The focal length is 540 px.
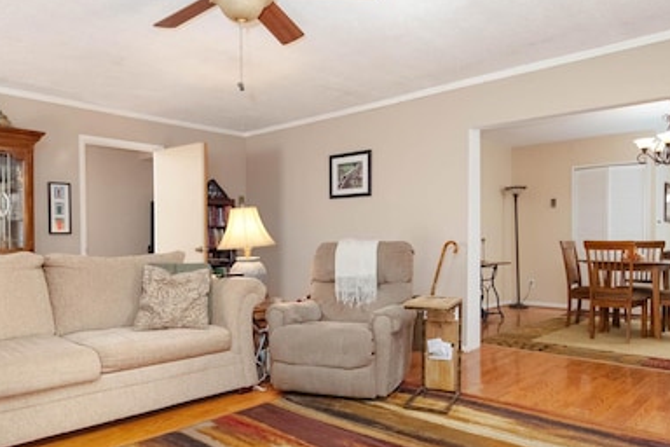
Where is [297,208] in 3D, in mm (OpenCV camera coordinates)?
(-424, -157, 6036)

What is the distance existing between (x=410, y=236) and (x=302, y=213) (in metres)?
1.43

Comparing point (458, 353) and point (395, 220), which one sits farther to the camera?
point (395, 220)

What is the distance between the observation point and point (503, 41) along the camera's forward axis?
3.75 meters

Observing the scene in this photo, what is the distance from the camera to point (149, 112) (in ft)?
18.3

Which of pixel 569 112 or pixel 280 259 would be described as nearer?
pixel 569 112

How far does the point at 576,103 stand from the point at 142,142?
409cm

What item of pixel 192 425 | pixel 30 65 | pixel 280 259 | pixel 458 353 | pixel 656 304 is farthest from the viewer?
pixel 280 259

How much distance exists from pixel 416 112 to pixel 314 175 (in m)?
1.38

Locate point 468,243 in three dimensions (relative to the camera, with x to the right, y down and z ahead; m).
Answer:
(1.13, 0.18, 4.65)

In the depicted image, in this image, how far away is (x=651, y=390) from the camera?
346 cm

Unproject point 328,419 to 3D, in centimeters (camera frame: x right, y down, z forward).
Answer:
(-3, 105, 284)

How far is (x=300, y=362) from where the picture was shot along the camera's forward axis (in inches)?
128

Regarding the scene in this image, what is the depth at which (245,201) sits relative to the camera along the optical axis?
20.9 ft

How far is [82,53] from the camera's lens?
12.6ft

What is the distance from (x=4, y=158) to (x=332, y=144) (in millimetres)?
3007

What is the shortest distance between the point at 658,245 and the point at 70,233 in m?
5.49

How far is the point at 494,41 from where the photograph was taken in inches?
147

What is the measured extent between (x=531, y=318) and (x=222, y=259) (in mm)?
3698

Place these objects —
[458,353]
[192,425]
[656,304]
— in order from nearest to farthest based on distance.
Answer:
[192,425], [458,353], [656,304]

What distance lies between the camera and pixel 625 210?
7159 mm

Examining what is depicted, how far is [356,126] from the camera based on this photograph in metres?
5.49
